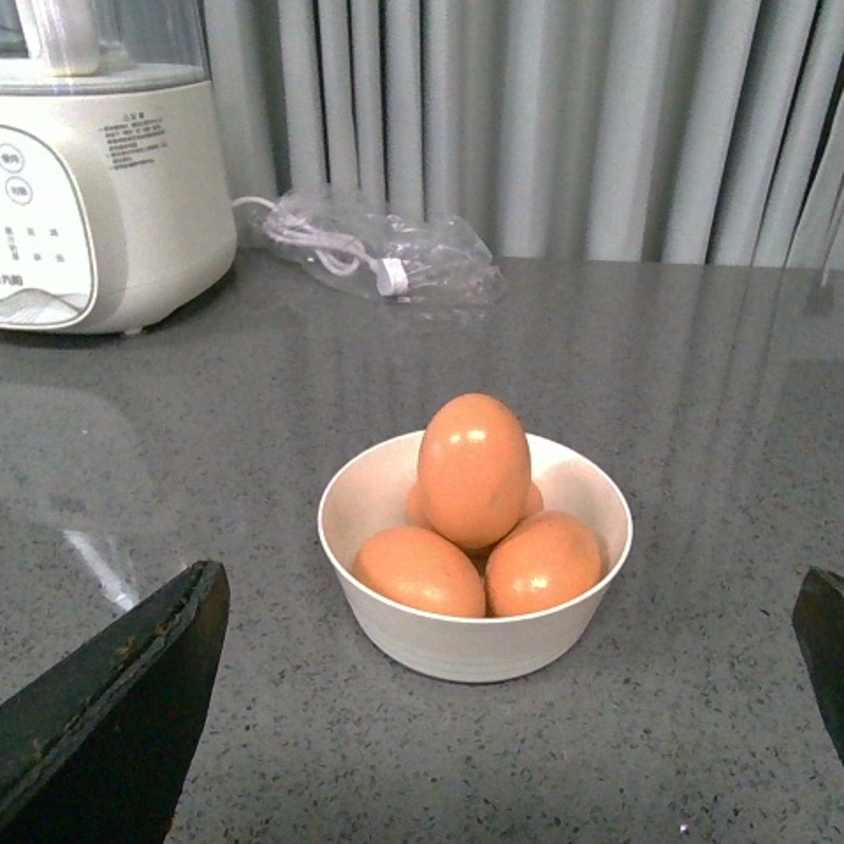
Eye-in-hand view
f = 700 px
Input: Within 44 mm, is the end effector aimed at the egg? (Y/N)
Output: N
Input: remaining fingertip advance to the egg? Roughly is fine.
Output: 134 mm
